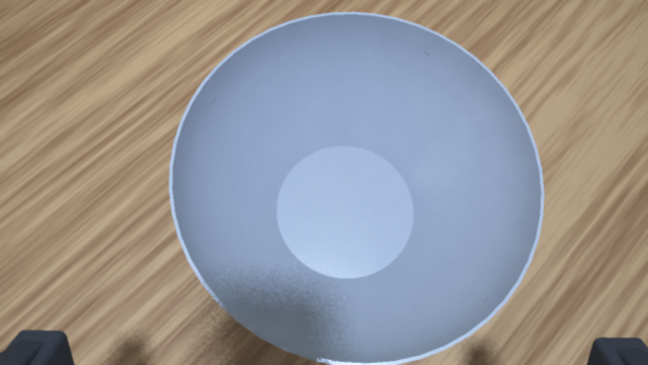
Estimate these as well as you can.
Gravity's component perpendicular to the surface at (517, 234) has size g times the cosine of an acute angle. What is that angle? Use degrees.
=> 70
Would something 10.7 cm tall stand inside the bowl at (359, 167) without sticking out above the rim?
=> No.
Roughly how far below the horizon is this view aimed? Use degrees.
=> 70
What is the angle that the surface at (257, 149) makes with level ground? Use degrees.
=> 48
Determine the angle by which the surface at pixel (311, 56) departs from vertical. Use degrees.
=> 28
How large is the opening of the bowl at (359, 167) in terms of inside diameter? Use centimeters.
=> 13.2
